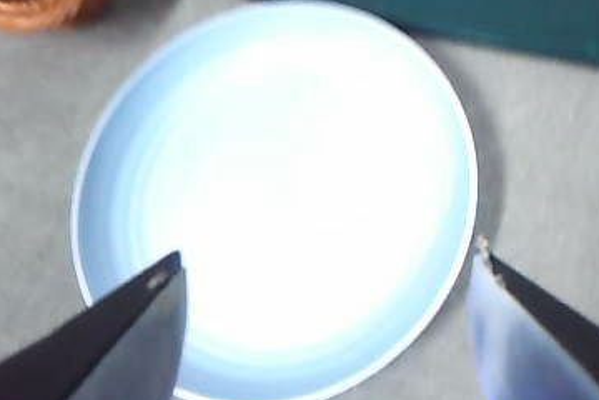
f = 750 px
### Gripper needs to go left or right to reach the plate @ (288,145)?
Left, no doubt.

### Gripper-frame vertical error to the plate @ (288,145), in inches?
You'd move 2.9 in down.

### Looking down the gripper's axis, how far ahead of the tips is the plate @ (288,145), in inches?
The plate @ (288,145) is 9.7 in ahead.

